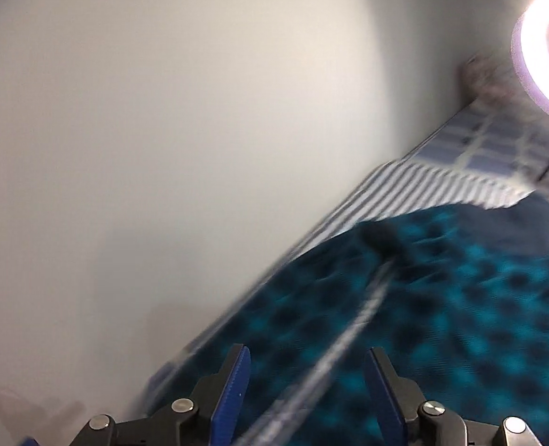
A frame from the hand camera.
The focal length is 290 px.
### Can you estimate how far the spot at pixel x=136, y=287 is from the spot at pixel x=447, y=393?
Options: 25.3 inches | 11.2 inches | 16.8 inches
16.8 inches

### Out of the spot at pixel x=308, y=300 and the spot at pixel x=447, y=393, which one is the farther away?
Options: the spot at pixel x=447, y=393 | the spot at pixel x=308, y=300
the spot at pixel x=308, y=300

### What is the depth value of the spot at pixel x=134, y=89?
Options: 7.2 inches | 12.7 inches
12.7 inches

### What's the range from the camera to the spot at pixel x=375, y=205?
Options: 22.6 inches | 46.0 inches
22.6 inches

### Tell me the distance from the camera to the spot at pixel x=196, y=206.
Options: 9.3 inches | 17.1 inches
17.1 inches

### Give me the direct distance from the spot at pixel x=196, y=206 to the spot at pixel x=375, y=205.
Options: 4.1 inches | 7.6 inches | 14.0 inches
14.0 inches

### How far away does the spot at pixel x=259, y=430 sit from the point where this was shot?
Options: 10.6 inches | 7.5 inches
10.6 inches

### How far does the camera sit from the spot at pixel x=136, y=287?
Options: 31.4 inches | 15.4 inches
15.4 inches

